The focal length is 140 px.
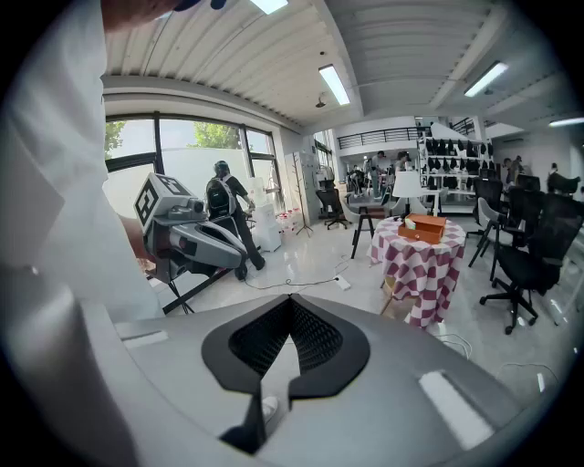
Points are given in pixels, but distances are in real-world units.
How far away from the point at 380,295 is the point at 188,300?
7.416ft

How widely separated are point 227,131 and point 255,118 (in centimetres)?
65.6

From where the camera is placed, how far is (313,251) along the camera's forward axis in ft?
7.259

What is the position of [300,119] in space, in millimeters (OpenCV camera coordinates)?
(185, -3057, 3272)

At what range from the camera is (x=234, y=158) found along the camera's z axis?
244.6 cm

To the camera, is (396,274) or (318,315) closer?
(318,315)

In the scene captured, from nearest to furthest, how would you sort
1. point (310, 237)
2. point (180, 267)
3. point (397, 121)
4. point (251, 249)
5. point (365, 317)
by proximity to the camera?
1. point (365, 317)
2. point (180, 267)
3. point (251, 249)
4. point (310, 237)
5. point (397, 121)

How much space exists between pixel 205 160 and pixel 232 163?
1.807ft

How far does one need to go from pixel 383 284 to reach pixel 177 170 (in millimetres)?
3064

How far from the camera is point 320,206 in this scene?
400.1cm

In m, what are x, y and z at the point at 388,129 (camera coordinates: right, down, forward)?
(3.801, -3.991, 4.189)

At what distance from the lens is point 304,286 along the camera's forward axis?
1464 millimetres

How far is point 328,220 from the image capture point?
3.434m

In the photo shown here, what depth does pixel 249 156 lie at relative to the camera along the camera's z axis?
2.625 meters

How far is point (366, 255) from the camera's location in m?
1.783

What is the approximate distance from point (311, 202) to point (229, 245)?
11.491 ft

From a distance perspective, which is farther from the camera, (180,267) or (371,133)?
(371,133)

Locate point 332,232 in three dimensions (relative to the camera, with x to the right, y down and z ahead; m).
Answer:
(0.811, 0.073, 2.829)

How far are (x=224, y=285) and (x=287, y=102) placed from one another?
3604mm

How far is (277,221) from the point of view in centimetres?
286.1

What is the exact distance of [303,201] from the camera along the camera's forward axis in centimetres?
337.6

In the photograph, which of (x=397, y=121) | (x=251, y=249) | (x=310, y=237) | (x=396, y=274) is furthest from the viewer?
(x=397, y=121)

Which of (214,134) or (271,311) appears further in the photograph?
(214,134)
